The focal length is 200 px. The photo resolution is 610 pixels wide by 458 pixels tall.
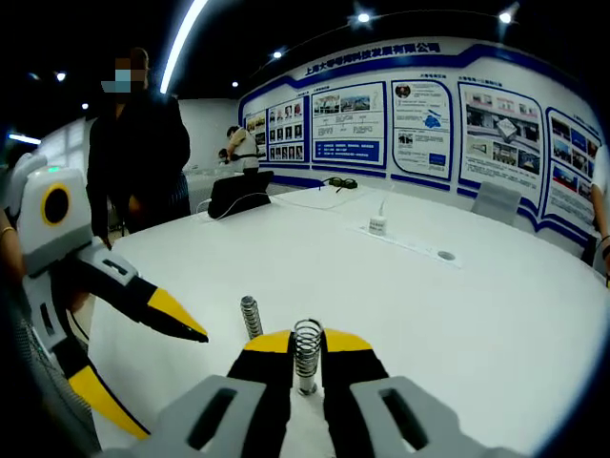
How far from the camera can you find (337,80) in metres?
2.046

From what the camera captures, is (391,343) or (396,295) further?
(396,295)

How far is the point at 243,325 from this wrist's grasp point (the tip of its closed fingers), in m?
0.119

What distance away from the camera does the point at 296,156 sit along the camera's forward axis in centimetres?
306.2

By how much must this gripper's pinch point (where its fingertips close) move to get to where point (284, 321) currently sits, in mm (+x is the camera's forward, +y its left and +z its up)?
(90, 32, -36)

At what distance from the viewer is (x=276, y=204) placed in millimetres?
707

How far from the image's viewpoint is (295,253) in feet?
1.211

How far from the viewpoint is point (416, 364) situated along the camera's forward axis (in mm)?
147

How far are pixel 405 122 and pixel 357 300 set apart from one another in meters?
2.169

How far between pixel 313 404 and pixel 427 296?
21.2 cm

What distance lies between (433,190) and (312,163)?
1.790m

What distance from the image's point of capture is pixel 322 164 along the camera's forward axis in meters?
2.749

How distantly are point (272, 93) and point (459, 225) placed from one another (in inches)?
147.80

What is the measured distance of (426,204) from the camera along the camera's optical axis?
76.5cm

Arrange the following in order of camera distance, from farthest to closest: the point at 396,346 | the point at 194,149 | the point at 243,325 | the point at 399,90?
the point at 194,149 > the point at 399,90 > the point at 243,325 > the point at 396,346

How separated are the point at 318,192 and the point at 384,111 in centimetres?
169.9

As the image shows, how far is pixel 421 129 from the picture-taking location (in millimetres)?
1602

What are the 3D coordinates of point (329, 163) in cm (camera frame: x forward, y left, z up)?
(265.9, -29.0, 100.9)

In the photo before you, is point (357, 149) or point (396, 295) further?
point (357, 149)

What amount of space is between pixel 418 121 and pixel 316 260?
2073mm

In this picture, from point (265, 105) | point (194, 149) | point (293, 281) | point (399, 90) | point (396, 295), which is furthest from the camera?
point (194, 149)

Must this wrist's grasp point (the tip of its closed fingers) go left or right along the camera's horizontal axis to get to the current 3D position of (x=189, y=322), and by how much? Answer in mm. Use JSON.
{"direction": "left", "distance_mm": 82}

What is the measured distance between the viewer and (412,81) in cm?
142.6

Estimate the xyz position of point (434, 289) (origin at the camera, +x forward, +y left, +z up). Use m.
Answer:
(0.253, -0.190, -0.081)

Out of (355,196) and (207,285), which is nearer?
(207,285)

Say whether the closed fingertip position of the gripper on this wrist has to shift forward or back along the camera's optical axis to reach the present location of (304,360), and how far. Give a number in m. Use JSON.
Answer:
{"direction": "back", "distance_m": 0.019}

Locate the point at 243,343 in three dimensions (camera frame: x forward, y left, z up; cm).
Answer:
(18.2, 6.8, -11.2)
